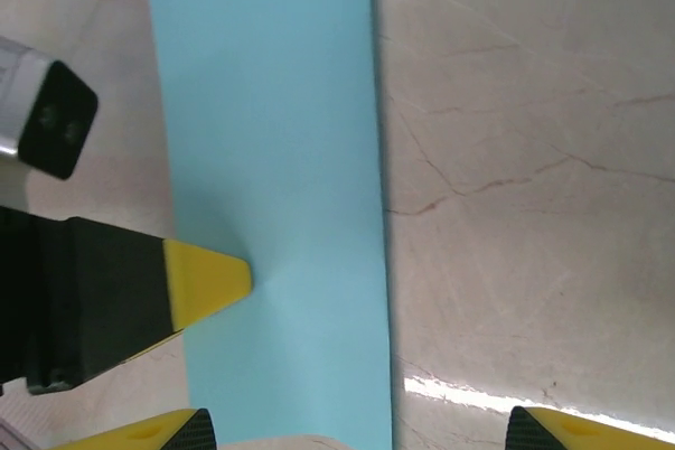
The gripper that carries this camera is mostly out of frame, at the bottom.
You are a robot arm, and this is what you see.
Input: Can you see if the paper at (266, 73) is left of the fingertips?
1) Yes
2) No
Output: 1
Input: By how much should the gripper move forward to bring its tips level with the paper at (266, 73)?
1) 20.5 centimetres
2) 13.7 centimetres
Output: 2
